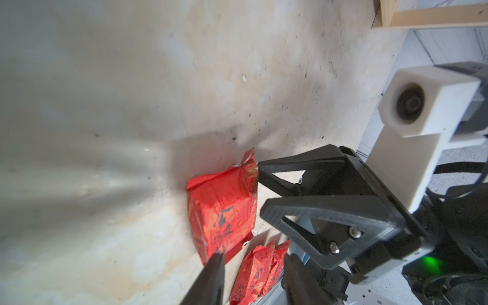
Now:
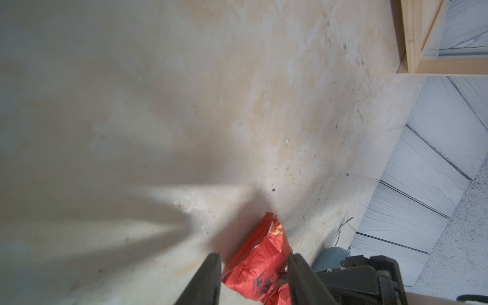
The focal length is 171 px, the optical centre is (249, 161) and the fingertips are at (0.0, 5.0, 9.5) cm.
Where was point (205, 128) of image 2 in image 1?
[117, 27]
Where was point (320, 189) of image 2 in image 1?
[292, 148]
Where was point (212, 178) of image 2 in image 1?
[143, 105]
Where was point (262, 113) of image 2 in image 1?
[204, 28]
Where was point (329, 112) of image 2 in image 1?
[295, 54]
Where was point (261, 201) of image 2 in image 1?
[219, 150]
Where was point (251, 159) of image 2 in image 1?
[197, 91]
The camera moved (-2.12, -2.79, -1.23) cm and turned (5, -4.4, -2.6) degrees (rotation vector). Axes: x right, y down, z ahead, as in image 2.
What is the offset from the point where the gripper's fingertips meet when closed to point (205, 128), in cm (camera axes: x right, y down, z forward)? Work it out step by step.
Match in image 1: (117, 27)
Lens distortion: small
Without the rotation = (117, 27) rotated by (-5, 4.4, 2.6) degrees = (149, 51)
Shift in y = 51 - 128 = -77 px
Pixels from centre = 51 - 161 = -110 px
Depth = (focal length × move down - pixels from centre × move ahead) / shift = (171 × (-2.79) - (-110) × (-1.23)) / (-77) = (-477.09 - 135.3) / (-77) = -612.39 / (-77) = 8.0 cm
Right of the camera = (x - centre x) × depth / focal length = (205 - 249) × 8.0 / 171 = -2.1 cm
Down from the camera = (y - centre y) × depth / focal length = (128 - 161) × 8.0 / 171 = -1.5 cm
Offset = (right, down, depth) - fingertips = (-2.1, -1.5, 8.0) - (0.0, 5.0, 9.5) = (-2.1, -6.5, -1.5) cm
Would the fingertips close on that exact spot? no
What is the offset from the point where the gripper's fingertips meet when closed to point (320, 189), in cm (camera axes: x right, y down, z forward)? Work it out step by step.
Match in image 1: (292, 148)
Lens distortion: small, but non-square pixels can throw off triangulation
Depth by eye ≈ 22.4 cm
Right of the camera ≈ 9.3 cm
Down from the camera ≈ 3.4 cm
Offset = (right, down, depth) - fingertips = (9.3, 3.4, 22.4) - (0.0, 5.0, 9.5) = (9.3, -1.6, 12.9) cm
Would the fingertips close on that exact spot? no
